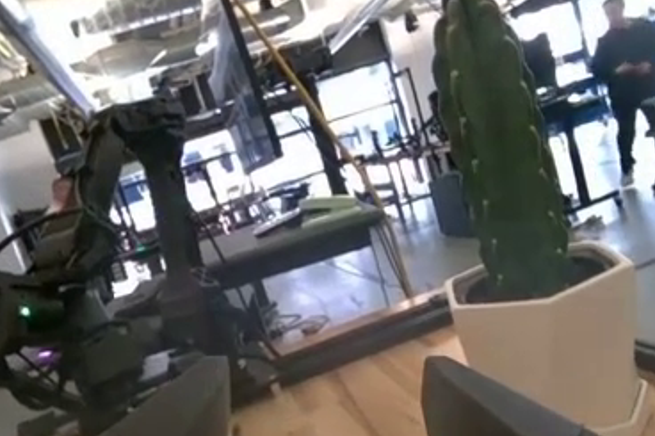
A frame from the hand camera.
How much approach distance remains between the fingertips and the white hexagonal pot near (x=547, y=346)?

10.5 inches

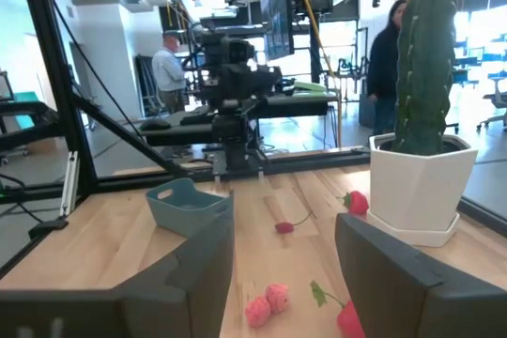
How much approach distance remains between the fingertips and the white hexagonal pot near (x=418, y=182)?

10.5 inches

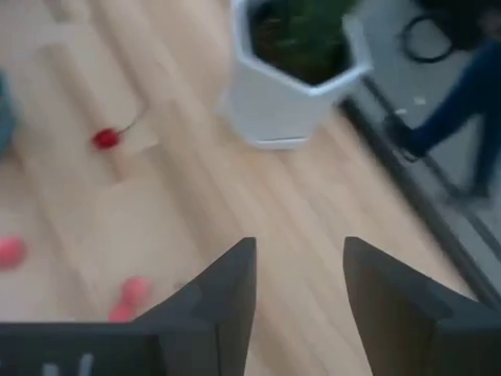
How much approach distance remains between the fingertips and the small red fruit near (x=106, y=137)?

10.8 inches

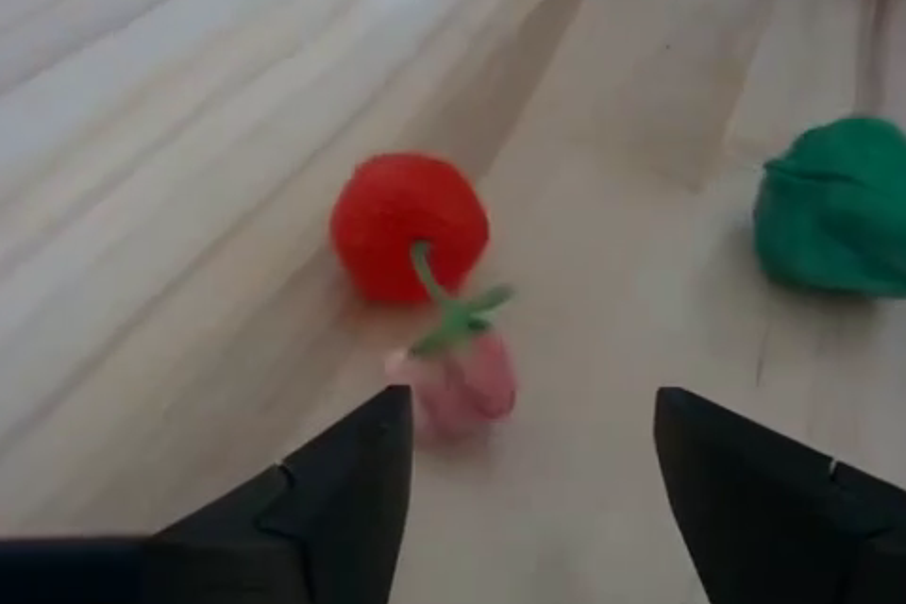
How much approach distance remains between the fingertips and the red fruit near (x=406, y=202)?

1.9 inches

